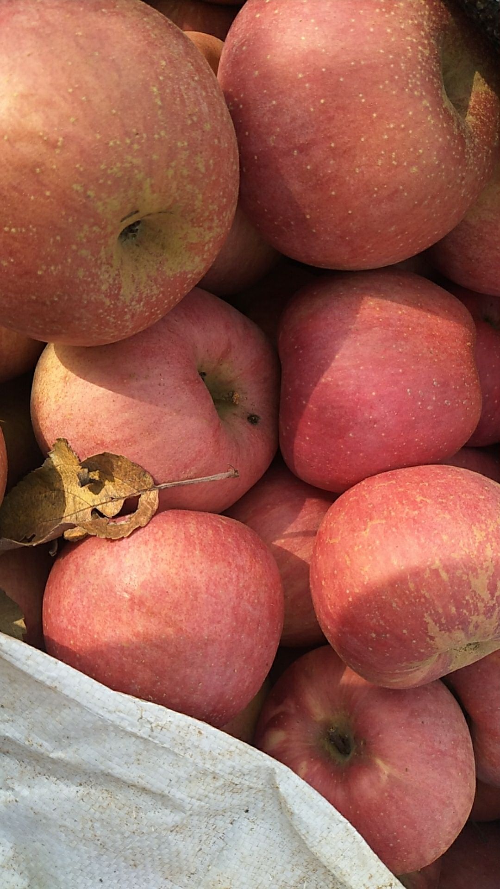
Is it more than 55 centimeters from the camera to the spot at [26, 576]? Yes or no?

no

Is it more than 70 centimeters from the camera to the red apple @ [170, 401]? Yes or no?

no

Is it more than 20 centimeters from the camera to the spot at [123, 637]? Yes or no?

yes

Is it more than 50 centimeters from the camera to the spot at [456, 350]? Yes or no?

no

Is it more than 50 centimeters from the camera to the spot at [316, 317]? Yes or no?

no

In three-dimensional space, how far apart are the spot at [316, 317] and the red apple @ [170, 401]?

5.8 centimeters

